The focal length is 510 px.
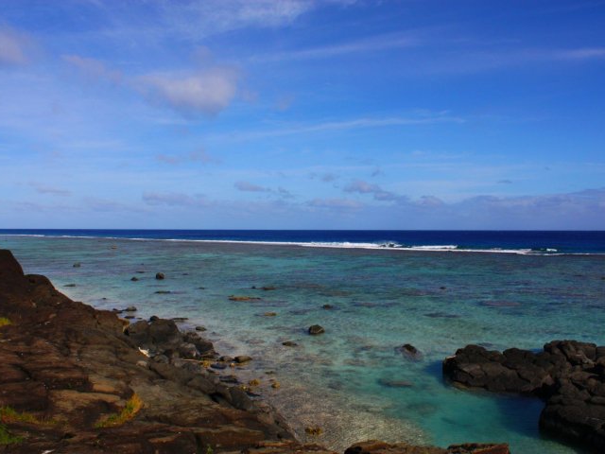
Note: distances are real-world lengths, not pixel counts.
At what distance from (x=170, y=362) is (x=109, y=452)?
34.2 ft

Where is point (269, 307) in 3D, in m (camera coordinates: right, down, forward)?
(-2.26, 5.60, 34.97)

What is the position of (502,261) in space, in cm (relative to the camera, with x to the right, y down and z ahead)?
(3069, 533, 7762)

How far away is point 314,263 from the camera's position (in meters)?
73.6

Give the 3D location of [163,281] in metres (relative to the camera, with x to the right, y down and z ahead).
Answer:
(-13.75, 5.38, 49.87)

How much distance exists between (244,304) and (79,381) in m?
23.1

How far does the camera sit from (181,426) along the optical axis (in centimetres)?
1155

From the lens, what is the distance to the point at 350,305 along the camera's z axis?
118 feet

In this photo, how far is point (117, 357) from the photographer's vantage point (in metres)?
16.8

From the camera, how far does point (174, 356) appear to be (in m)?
20.9

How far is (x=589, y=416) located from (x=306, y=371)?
10.0 metres

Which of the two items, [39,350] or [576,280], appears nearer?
[39,350]

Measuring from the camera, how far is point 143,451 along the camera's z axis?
382 inches

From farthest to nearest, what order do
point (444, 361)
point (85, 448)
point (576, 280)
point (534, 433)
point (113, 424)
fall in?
point (576, 280) → point (444, 361) → point (534, 433) → point (113, 424) → point (85, 448)

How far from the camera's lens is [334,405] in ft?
55.1

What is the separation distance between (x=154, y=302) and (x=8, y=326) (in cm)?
1958

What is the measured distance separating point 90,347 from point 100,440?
7877 millimetres

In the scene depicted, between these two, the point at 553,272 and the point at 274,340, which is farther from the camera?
the point at 553,272

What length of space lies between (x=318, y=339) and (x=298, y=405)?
924 cm

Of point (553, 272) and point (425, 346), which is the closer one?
point (425, 346)

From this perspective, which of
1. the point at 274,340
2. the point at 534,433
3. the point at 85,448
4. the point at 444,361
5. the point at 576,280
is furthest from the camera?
the point at 576,280

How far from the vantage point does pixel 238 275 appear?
5594cm

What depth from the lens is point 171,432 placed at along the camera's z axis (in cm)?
1078
